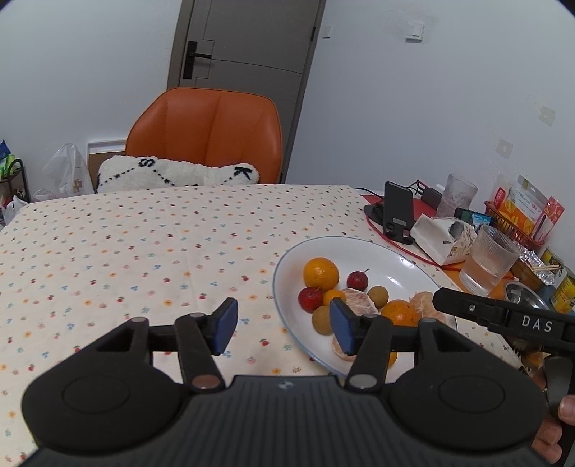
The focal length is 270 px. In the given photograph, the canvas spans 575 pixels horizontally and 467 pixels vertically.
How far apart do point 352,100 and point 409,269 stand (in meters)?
1.193

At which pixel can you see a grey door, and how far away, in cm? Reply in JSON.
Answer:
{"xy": [247, 43], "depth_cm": 126.6}

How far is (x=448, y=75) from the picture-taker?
71.4 cm

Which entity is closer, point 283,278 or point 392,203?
point 283,278

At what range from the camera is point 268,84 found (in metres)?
1.483

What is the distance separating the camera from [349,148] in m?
1.294

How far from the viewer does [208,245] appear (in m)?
0.333

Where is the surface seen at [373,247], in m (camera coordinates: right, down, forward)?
(0.113, 0.009, 0.333)

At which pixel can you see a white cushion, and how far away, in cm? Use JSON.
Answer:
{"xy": [176, 174], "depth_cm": 65.2}

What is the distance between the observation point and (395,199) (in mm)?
461

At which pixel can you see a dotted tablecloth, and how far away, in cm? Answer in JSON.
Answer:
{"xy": [125, 244], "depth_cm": 29.9}

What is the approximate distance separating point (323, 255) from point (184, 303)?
0.166 m

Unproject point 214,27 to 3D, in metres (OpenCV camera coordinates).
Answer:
(-0.408, -1.216, 1.125)

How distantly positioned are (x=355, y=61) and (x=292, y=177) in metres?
0.915

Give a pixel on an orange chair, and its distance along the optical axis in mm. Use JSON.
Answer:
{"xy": [205, 132], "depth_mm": 729}

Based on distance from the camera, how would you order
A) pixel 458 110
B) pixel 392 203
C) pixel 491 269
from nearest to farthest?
pixel 491 269 < pixel 392 203 < pixel 458 110

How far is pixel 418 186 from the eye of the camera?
2.295ft

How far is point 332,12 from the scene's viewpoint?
119.5cm

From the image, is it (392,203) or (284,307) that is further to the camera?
(392,203)

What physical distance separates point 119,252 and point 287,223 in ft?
0.805

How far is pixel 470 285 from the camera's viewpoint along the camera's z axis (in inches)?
14.29
